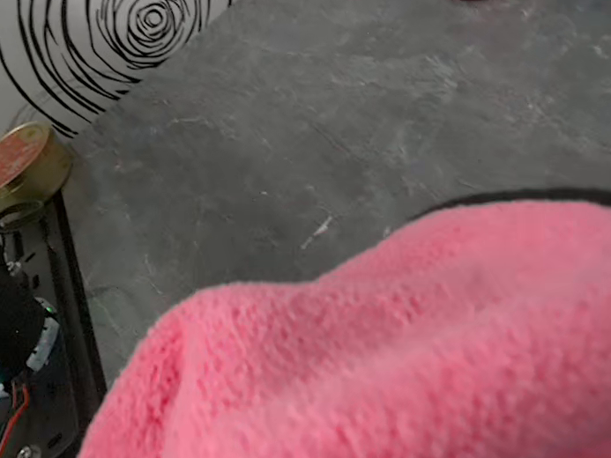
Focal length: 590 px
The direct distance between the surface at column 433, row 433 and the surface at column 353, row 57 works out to 16 inches.
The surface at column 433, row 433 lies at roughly 3 inches from the camera.
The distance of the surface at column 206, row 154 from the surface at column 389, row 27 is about 6 inches.
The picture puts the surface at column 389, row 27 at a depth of 18 inches.
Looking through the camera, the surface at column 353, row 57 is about 18 inches away.
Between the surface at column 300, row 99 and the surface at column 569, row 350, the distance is 15 inches.
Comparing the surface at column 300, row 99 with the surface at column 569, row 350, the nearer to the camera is the surface at column 569, row 350.
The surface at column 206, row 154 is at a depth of 18 inches.
